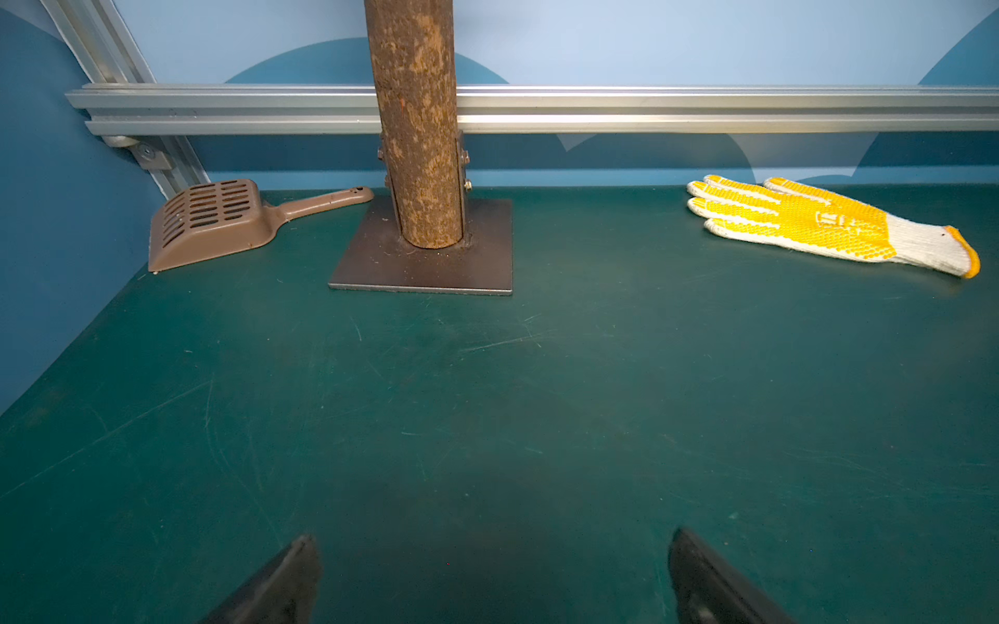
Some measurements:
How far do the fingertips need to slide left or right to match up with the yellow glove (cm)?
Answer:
right by 27.6 cm
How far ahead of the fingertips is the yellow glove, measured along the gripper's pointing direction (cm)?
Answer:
27.0 cm
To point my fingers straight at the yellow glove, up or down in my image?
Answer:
up
